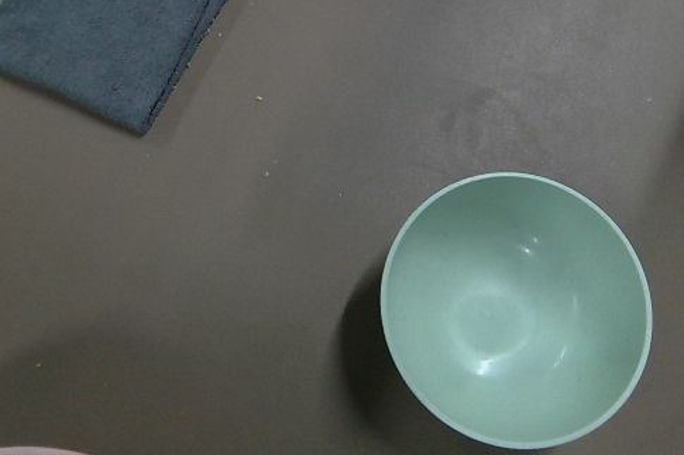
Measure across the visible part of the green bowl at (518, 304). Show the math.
Real size ≈ 13.4 cm
Edge pixels: (516, 173), (516, 448)
Size in the image = 448 − 173 = 275 px
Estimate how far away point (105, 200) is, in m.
0.385
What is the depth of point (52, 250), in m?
0.376
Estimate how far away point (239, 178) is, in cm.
39.2
